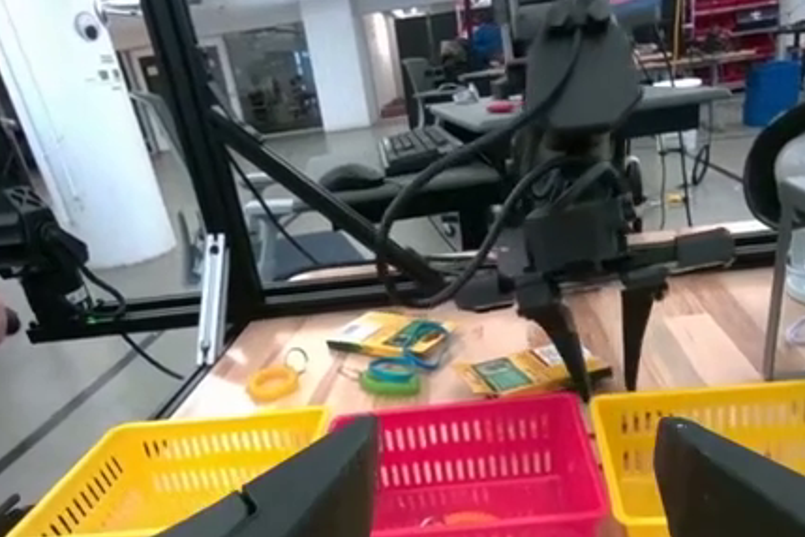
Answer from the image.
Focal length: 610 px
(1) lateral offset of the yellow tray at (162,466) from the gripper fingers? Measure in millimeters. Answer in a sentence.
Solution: The lateral shift required before the jaws line up with the yellow tray at (162,466) is 213 mm left.
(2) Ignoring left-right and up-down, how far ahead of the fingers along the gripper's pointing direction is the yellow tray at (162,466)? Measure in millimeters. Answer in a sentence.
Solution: Along where the gripper points, the separation between its tips and the yellow tray at (162,466) is 258 mm.
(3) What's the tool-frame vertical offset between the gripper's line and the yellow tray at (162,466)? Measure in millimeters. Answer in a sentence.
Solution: Viewed through the wrist-mounted camera, the yellow tray at (162,466) is displaced vertically from the gripper's boresight by 172 mm down.
